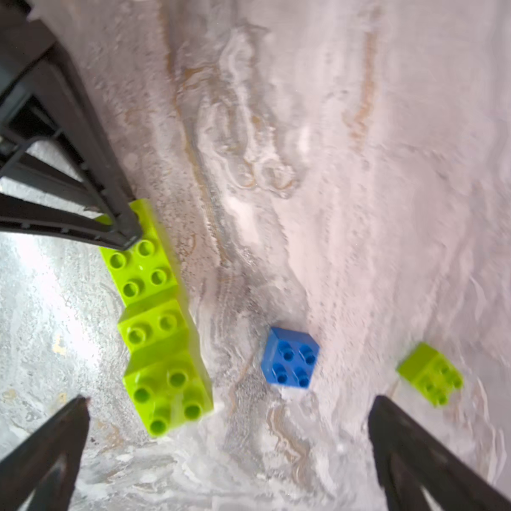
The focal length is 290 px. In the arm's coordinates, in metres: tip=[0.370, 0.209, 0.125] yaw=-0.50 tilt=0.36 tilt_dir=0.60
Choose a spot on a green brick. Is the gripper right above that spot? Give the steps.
Green brick: at (426, 368)
Where the gripper would land: (199, 301)
Error right in the picture ≈ 0.169 m
Error up in the picture ≈ -0.049 m
Picture right, in the arm's axes = (cos(yaw), sin(yaw)) = (cos(-0.50), sin(-0.50)) = (0.878, -0.479)
Picture up, in the arm's axes = (-sin(yaw), cos(yaw)) = (0.479, 0.878)
Move = error right · picture right + error up · picture up = 0.169 · (0.878, -0.479) + (-0.049) · (0.479, 0.878) = (0.125, -0.124) m
Target = tip + move = (0.370, 0.209) + (0.125, -0.124) = (0.495, 0.085) m
Distance to move = √(0.125² + (-0.124)²) = 0.176 m
Lined up (within 0.02 m)? 0.176 ≥ 0.02, so no
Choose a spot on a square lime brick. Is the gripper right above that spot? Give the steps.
Square lime brick: at (168, 386)
Where the gripper would land: (199, 301)
Error right in the picture ≈ -0.019 m
Error up in the picture ≈ -0.008 m
Picture right, in the arm's axes = (cos(yaw), sin(yaw)) = (cos(-0.50), sin(-0.50)) = (0.878, -0.479)
Picture up, in the arm's axes = (-sin(yaw), cos(yaw)) = (0.479, 0.878)
Move = error right · picture right + error up · picture up = -0.019 · (0.878, -0.479) + (-0.008) · (0.479, 0.878) = (-0.021, 0.002) m
Target = tip + move = (0.370, 0.209) + (-0.021, 0.002) = (0.349, 0.211) m
Distance to move = √((-0.021)² + 0.002²) = 0.021 m
Lined up (within 0.02 m)? 0.021 ≥ 0.02, so no
